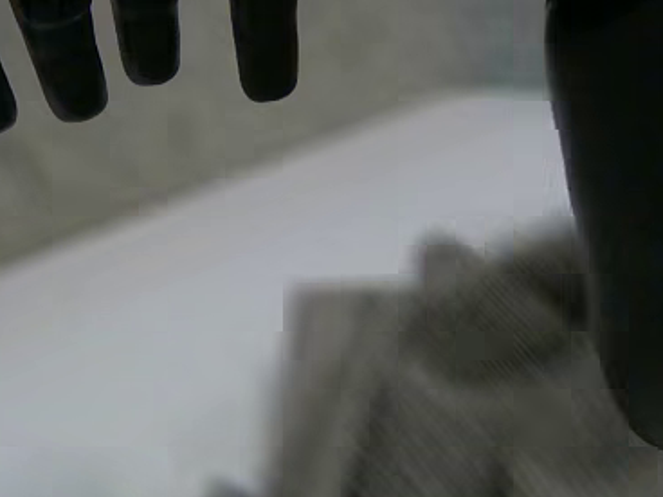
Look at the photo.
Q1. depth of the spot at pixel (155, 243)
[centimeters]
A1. 69

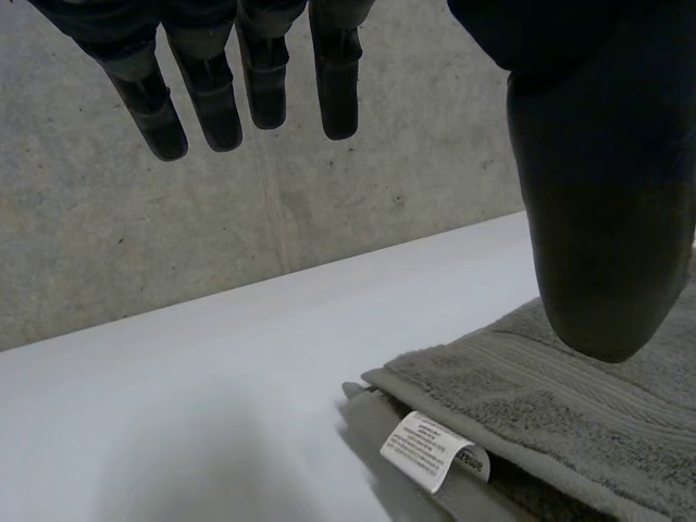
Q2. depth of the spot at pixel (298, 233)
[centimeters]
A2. 65

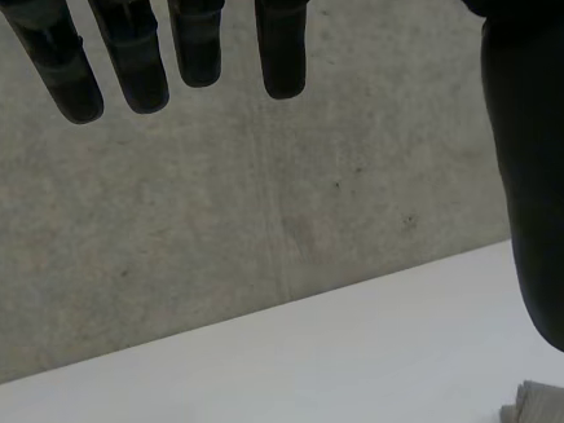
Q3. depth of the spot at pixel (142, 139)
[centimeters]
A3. 64

